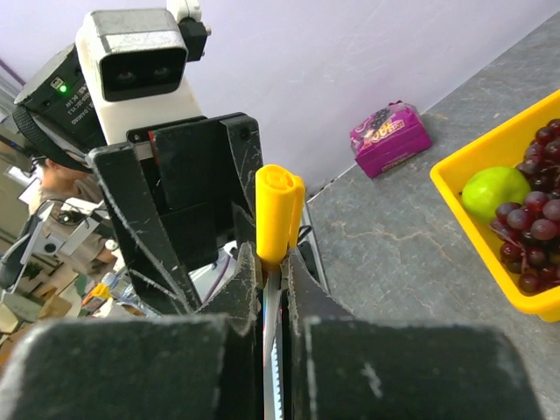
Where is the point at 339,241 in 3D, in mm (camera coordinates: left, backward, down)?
(-111, -627, 58)

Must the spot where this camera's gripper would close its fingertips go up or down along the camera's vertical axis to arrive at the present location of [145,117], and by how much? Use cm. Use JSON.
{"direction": "up", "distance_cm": 7.1}

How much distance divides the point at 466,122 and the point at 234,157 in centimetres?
53.9

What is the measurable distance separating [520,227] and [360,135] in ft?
1.283

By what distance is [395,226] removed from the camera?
55.3cm

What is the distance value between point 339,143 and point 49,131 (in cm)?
65.0

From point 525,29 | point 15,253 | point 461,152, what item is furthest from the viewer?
point 525,29

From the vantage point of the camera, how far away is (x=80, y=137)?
0.789 ft

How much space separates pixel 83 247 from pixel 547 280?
5.150 ft

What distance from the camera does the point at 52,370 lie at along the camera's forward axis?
3.1 centimetres

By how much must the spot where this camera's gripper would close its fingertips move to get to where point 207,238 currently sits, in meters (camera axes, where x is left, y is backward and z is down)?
(0.041, -0.060, -0.001)

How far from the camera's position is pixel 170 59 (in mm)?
168

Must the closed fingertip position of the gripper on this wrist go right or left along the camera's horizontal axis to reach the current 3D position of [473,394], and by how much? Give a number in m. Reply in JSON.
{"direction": "right", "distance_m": 0.020}

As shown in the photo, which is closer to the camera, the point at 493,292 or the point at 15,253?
the point at 493,292

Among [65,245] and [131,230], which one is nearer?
[131,230]

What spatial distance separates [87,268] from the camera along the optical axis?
1560mm

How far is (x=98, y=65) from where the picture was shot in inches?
6.03

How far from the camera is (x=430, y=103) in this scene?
2.473 ft

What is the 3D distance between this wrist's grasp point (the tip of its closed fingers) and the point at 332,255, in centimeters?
47.9

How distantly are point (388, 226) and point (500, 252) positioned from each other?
0.717 feet

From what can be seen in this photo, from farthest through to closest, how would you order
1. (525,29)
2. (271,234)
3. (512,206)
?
1. (525,29)
2. (512,206)
3. (271,234)

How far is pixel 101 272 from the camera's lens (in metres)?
1.575

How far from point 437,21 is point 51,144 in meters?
0.717

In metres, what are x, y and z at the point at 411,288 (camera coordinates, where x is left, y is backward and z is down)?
(-0.180, -0.461, 0.105)

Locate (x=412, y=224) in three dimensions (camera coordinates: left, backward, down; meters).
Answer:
(-0.209, -0.531, 0.022)

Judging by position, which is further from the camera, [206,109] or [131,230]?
[206,109]

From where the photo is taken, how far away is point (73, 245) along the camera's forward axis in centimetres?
81.2
